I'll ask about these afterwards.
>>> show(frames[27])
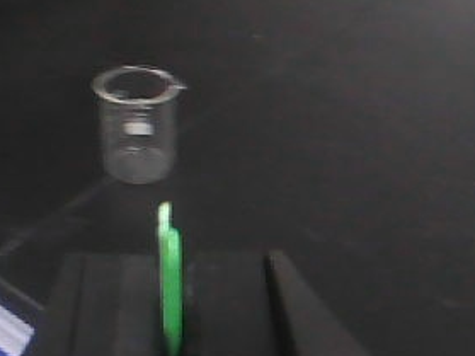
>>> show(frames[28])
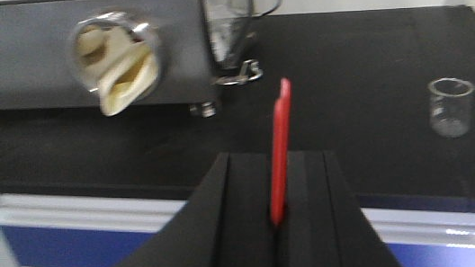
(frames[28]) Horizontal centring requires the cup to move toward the left.
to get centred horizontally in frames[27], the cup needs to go right.
